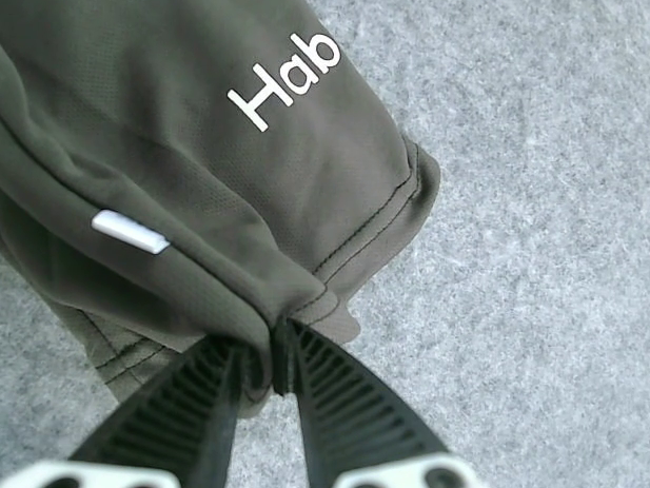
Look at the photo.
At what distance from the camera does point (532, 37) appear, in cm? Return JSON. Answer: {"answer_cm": 23.0}
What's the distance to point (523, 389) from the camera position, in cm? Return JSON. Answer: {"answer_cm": 21.8}
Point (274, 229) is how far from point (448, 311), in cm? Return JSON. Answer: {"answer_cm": 9.4}
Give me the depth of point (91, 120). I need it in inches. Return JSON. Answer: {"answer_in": 5.7}
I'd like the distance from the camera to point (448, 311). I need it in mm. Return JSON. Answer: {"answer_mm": 210}
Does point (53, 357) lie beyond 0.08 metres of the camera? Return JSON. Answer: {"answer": true}
